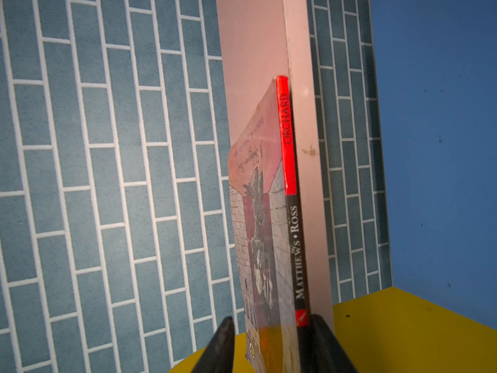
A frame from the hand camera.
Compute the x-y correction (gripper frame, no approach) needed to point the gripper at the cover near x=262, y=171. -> 0.5 centimeters left, then 4.9 centimeters up
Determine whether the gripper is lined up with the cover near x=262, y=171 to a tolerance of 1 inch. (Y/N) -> N
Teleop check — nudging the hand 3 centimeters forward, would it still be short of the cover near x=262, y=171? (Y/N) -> Y
